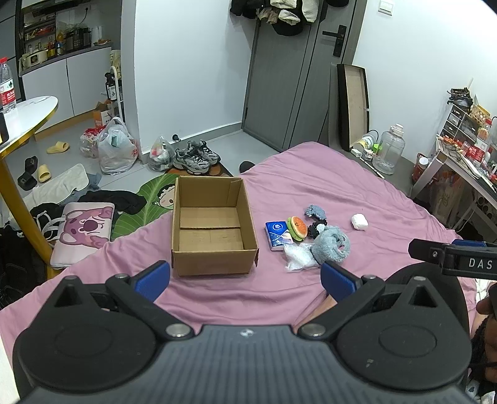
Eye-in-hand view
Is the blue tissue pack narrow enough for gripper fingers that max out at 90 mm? Yes
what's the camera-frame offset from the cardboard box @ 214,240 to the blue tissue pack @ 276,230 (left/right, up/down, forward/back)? 136 mm to the right; 19 mm up; 23 mm forward
